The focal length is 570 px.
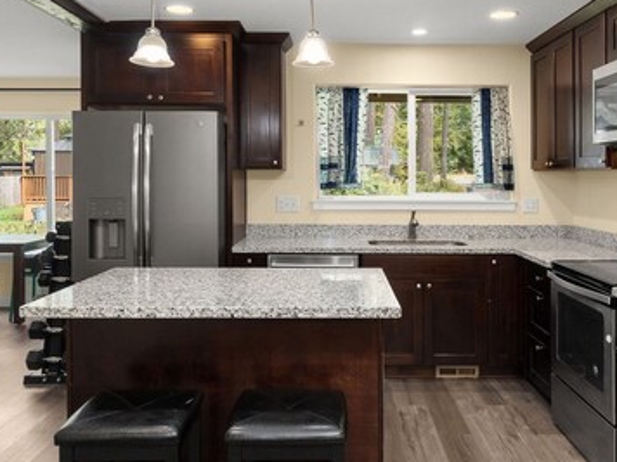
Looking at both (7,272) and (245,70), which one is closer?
(245,70)

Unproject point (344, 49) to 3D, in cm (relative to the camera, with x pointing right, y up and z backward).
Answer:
(28, 143, -434)

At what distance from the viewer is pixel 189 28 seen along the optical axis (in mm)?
3671

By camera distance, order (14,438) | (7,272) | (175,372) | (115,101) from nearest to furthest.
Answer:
1. (175,372)
2. (14,438)
3. (115,101)
4. (7,272)

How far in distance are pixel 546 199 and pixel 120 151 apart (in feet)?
10.4

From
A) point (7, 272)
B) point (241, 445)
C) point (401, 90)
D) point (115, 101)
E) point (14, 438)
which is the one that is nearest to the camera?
point (241, 445)

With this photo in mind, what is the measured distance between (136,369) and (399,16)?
2.62 m

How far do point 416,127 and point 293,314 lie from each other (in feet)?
9.82

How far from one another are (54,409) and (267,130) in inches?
87.2

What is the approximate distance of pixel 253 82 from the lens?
3992 millimetres

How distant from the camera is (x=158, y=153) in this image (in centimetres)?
344

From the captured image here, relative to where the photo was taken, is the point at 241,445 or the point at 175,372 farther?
the point at 175,372

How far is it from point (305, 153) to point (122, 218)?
1570 mm

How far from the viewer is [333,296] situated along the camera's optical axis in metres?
2.06

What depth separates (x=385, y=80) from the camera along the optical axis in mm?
4366

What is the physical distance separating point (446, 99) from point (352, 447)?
309 cm

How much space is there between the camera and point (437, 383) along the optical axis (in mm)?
3900

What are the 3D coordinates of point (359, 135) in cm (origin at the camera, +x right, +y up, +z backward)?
(41, 76, -446)

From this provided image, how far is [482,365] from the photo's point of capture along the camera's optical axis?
3921 millimetres

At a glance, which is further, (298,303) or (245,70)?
(245,70)

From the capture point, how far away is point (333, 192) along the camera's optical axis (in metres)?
4.52

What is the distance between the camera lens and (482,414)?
3.39 m

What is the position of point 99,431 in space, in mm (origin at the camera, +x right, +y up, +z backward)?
(-624, -594, -1760)
